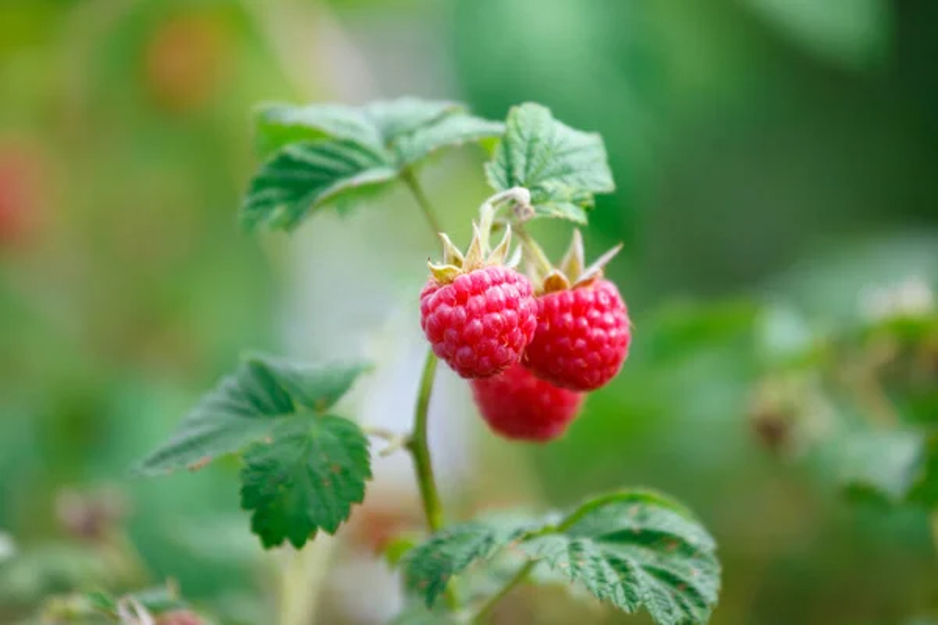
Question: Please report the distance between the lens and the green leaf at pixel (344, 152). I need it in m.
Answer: Around 0.297 m.

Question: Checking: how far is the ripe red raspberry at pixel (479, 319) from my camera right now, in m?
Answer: About 0.262 m.

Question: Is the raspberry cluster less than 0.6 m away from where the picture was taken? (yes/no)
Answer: yes

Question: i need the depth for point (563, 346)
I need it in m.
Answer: It's about 0.280 m away.

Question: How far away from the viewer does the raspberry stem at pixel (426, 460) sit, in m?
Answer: Somewhere near 0.287 m.

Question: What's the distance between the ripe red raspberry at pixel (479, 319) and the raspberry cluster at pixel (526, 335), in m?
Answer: 0.012 m or so.

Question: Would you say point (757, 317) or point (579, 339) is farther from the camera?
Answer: Point (757, 317) is farther.

